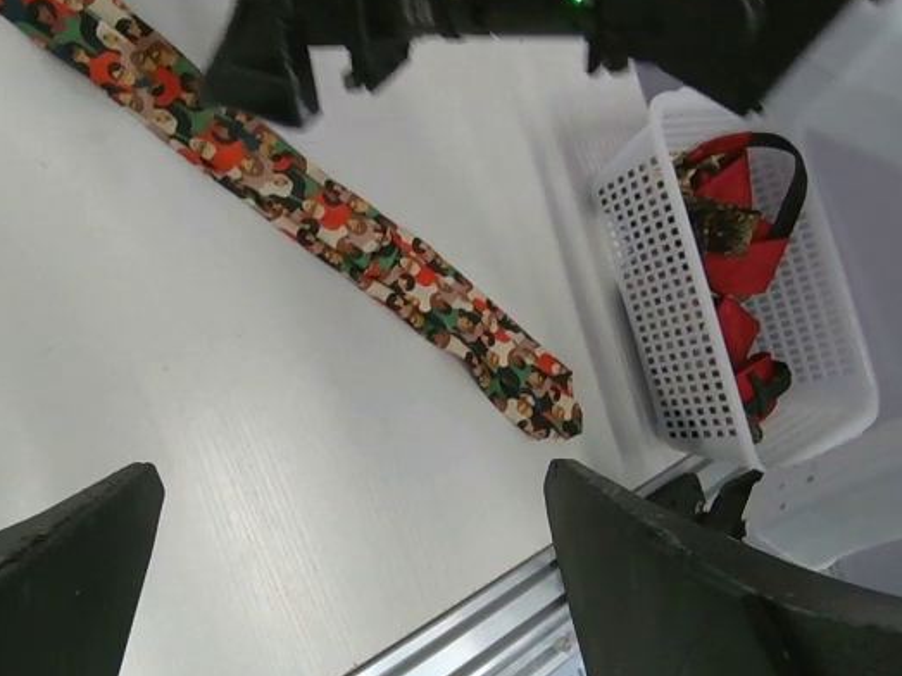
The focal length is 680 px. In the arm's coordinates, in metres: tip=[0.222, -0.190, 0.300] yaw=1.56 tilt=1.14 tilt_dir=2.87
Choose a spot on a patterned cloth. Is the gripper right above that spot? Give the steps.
Patterned cloth: at (69, 14)
Going straight down, the gripper lands at: (115, 509)
Gap right in the picture ≈ -0.048 m
Gap up in the picture ≈ 0.295 m
Picture right, in the arm's axes = (cos(yaw), sin(yaw)) = (cos(1.56), sin(1.56)) = (0.011, 1.000)
Picture up, in the arm's axes = (-sin(yaw), cos(yaw)) = (-1.000, 0.011)
Move = gap right · picture right + gap up · picture up = -0.048 · (0.011, 1.000) + 0.295 · (-1.000, 0.011) = (-0.296, -0.045) m
Target = tip + move = (0.222, -0.190) + (-0.296, -0.045) = (-0.074, -0.235) m
Distance to move = √((-0.296)² + (-0.045)²) = 0.299 m
Lined up (within 0.02 m)? 0.299 ≥ 0.02, so no
